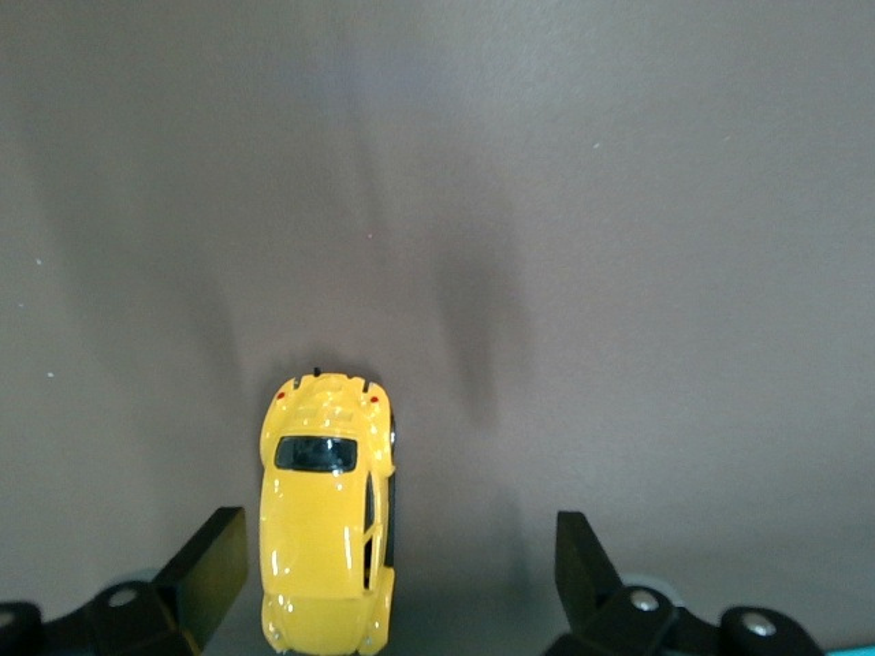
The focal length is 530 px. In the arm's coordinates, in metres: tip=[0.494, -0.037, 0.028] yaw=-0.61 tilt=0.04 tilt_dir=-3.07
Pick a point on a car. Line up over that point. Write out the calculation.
Car: pixel (326, 513)
Spot straight below the gripper: (413, 474)
Offset right in the image ~ -0.025 m
Offset up in the image ~ 0.003 m
Image right, in the arm's axes = (cos(yaw), sin(yaw)) = (cos(-0.61), sin(-0.61)) = (0.820, -0.573)
Image up, in the arm's axes = (-sin(yaw), cos(yaw)) = (0.573, 0.820)
Move = offset right * image right + offset up * image up = -0.025 * (0.820, -0.573) + 0.003 * (0.573, 0.820) = (-0.019, 0.017) m
New position = tip + move = (0.494, -0.037) + (-0.019, 0.017) = (0.475, -0.020) m
Length of the move = sqrt((-0.019)**2 + 0.017**2) = 0.025 m
Lined up to begin with (within 0.02 m)? 0.025 >= 0.02, so no
